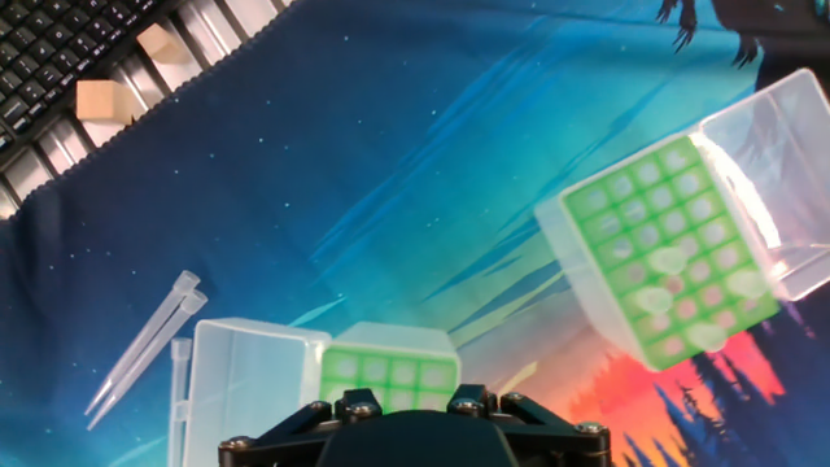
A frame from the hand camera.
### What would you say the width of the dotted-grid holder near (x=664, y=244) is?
8.4 cm

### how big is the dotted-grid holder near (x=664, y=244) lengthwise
12.2 cm

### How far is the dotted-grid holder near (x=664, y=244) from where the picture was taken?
35.8 cm

